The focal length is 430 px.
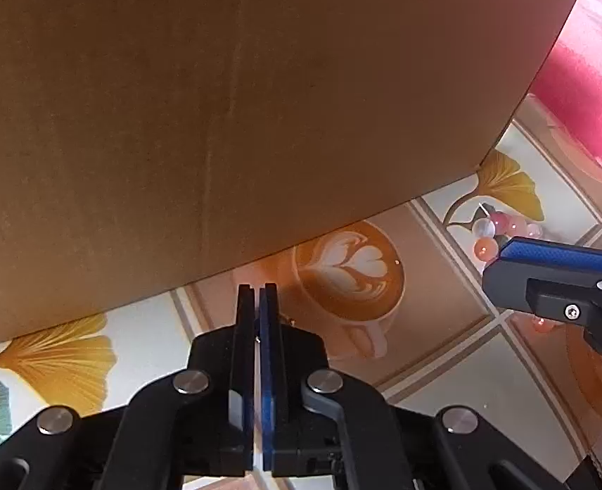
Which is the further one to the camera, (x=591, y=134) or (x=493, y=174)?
(x=591, y=134)

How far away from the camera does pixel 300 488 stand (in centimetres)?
10.4

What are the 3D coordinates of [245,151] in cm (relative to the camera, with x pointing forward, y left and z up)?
(9.2, 1.2, 2.0)

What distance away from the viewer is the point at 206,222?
0.108 meters

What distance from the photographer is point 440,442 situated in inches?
2.67

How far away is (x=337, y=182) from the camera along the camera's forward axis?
12.6 centimetres

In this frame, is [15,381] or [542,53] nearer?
[15,381]

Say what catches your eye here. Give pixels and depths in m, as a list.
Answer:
- large open cardboard box (114,96): 0.062 m

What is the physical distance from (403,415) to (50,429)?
65mm

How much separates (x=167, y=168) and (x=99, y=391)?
0.225 feet

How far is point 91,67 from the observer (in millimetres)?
55

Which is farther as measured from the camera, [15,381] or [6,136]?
[15,381]

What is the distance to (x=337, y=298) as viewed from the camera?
0.461 feet

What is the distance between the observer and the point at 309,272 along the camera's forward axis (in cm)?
14.4

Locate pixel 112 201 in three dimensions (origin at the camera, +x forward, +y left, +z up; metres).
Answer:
(0.083, 0.039, 0.008)

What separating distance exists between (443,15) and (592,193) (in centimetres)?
17.1

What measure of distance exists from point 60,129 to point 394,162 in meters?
0.101

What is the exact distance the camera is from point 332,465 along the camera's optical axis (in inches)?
2.86
